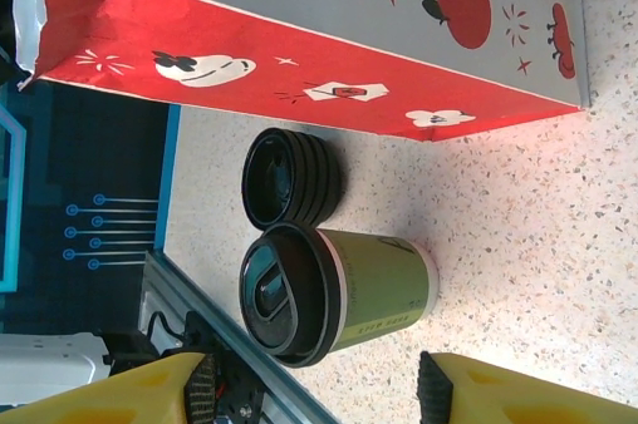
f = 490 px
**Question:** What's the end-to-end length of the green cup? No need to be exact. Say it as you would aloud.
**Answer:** Thirteen centimetres.

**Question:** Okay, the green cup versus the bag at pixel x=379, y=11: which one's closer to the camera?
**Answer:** The bag.

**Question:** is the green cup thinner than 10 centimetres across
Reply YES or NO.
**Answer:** YES.

